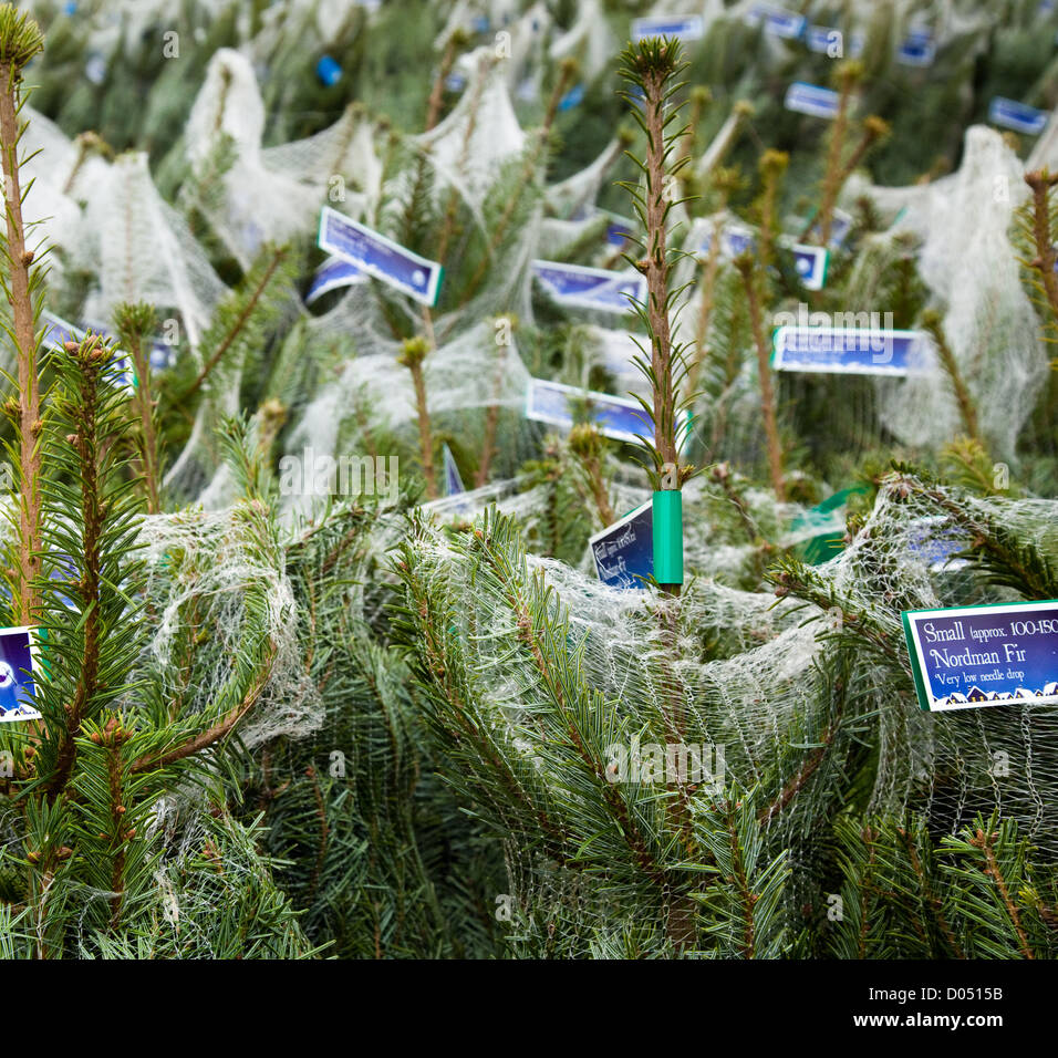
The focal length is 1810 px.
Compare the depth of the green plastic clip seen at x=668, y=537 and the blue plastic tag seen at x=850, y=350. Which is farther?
That would be the blue plastic tag.
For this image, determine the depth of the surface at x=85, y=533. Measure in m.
Roughly 0.714 m.
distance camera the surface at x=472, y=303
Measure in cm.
It's about 140.4 cm away.
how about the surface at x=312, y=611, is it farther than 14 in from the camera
yep
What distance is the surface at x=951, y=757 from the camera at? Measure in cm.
I'd say 84.4 cm.
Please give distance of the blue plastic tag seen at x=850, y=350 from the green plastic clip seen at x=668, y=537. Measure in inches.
It comes to 20.5 in.
